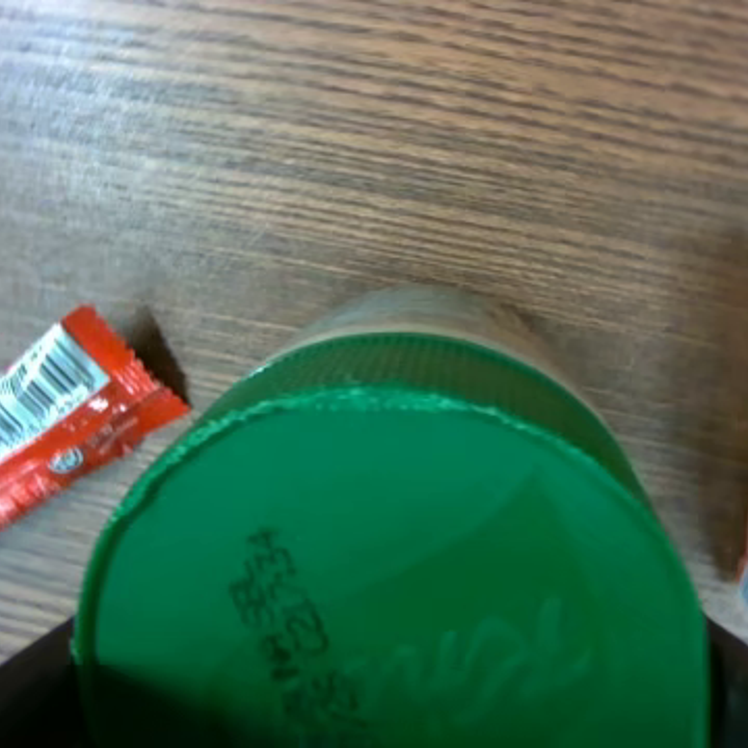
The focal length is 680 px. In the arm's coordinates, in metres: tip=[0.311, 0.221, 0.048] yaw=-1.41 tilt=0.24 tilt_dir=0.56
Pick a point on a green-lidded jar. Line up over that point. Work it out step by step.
Green-lidded jar: pixel (387, 578)
Where the gripper would land: (418, 474)
Error right in the image ≈ 0.002 m
Error up in the image ≈ 0.021 m (measured parallel to the ground, though from here the point appears below the landing spot)
Image right, in the arm's axes = (cos(yaw), sin(yaw)) = (cos(-1.41), sin(-1.41)) = (0.160, -0.987)
Image up, in the arm's axes = (-sin(yaw), cos(yaw)) = (0.987, 0.160)
Move = error right × image right + error up × image up = 0.002 × (0.160, -0.987) + 0.021 × (0.987, 0.160) = (0.021, 0.001) m
Target = tip + move = (0.311, 0.221) + (0.021, 0.001) = (0.332, 0.222) m
Length of the move = √(0.021² + 0.001²) = 0.021 m
Lined up to begin with (within 0.02 m)? 0.021 ≥ 0.02, so no
